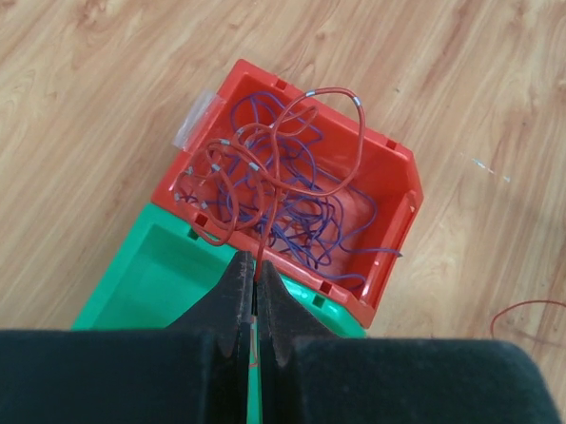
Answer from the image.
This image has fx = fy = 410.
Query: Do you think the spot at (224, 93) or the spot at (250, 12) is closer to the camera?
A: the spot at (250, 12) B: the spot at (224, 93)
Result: B: the spot at (224, 93)
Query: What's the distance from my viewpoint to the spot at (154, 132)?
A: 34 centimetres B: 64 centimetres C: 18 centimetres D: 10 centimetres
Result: A: 34 centimetres
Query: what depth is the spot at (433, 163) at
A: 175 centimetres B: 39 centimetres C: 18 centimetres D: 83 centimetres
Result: B: 39 centimetres
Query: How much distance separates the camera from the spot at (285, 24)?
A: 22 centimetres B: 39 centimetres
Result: B: 39 centimetres
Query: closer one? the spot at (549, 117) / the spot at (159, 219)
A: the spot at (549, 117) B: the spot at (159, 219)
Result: B: the spot at (159, 219)
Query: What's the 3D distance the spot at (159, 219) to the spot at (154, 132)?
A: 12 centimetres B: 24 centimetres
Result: A: 12 centimetres
